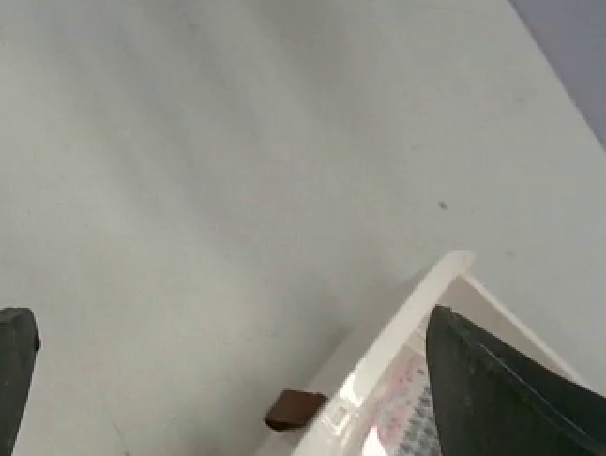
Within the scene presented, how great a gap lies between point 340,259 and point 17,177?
0.241 metres

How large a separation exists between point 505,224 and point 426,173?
0.273ft

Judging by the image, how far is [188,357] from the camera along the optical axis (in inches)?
19.15

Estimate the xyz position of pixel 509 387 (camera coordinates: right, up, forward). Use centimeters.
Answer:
(2.9, -2.2, 10.4)

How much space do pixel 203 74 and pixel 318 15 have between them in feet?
0.437

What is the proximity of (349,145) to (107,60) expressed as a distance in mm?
203

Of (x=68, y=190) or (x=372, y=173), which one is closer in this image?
(x=68, y=190)

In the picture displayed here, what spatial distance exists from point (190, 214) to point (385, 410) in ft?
0.641

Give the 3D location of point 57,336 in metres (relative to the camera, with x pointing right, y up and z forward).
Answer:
(-0.156, -0.069, 0.456)

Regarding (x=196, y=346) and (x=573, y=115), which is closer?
(x=196, y=346)

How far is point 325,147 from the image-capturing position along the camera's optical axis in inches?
23.60

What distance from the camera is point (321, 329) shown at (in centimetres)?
53.5

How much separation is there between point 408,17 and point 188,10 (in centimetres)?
21.5

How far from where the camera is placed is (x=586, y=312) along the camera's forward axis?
647 millimetres

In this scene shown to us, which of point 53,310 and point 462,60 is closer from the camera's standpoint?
point 53,310

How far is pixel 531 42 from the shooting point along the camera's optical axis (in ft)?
2.475

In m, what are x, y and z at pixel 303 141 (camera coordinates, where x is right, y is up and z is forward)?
(-0.001, 0.069, 0.592)

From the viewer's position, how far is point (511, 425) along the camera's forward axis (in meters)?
0.104

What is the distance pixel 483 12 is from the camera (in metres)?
0.740

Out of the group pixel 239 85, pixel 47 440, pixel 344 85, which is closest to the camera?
pixel 47 440

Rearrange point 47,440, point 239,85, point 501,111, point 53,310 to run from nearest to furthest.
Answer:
1. point 47,440
2. point 53,310
3. point 239,85
4. point 501,111

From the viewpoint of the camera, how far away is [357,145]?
24.17 inches

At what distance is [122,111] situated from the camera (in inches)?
21.13
